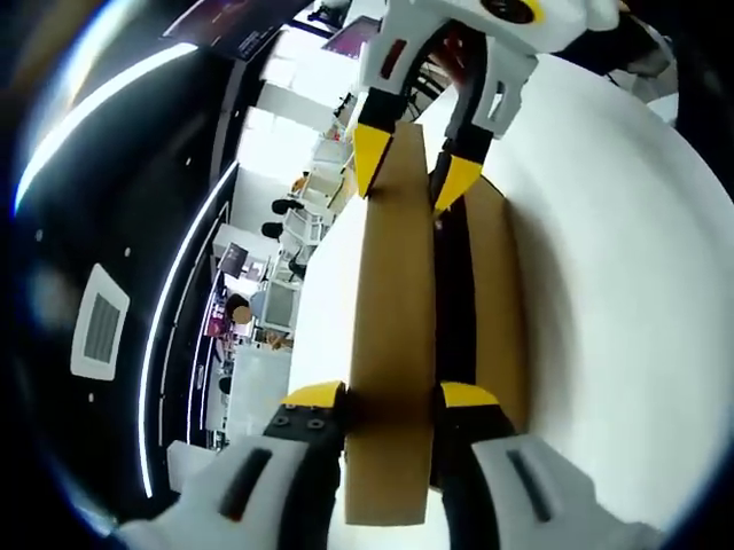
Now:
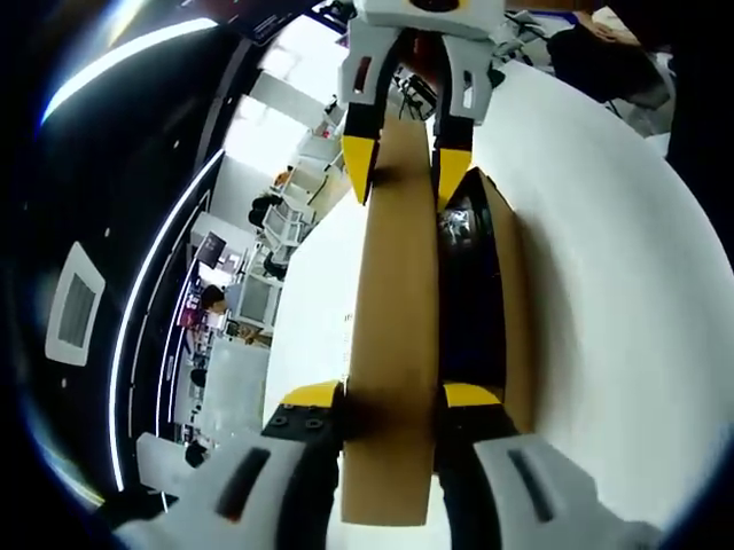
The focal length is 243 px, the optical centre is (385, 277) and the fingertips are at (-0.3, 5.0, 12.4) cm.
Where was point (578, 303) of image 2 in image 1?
[577, 298]
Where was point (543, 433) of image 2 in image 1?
[539, 434]
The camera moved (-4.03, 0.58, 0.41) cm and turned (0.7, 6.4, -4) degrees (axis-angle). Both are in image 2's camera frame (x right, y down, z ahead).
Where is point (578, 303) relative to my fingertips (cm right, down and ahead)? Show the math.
Same point in image 1: (577, 298)
Lens distortion: too large to triangulate
Depth ≈ 18.2 cm
Right of the camera ≈ 19.1 cm
Down from the camera ≈ 2.5 cm
Offset = (right, down, depth) - fingertips = (19.1, 2.5, 18.2) - (-0.3, 5.0, 12.4) = (19.4, -2.5, 5.8) cm
Is that point where the fingertips would close? no
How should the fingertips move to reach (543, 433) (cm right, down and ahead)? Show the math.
Same point in image 1: (539, 434)
Lens distortion: too large to triangulate
Depth ≈ 15.7 cm
Right of the camera ≈ 15.0 cm
Down from the camera ≈ 14.8 cm
Offset = (right, down, depth) - fingertips = (15.0, 14.8, 15.7) - (-0.3, 5.0, 12.4) = (15.3, 9.8, 3.3) cm
Is that point where the fingertips would close? no
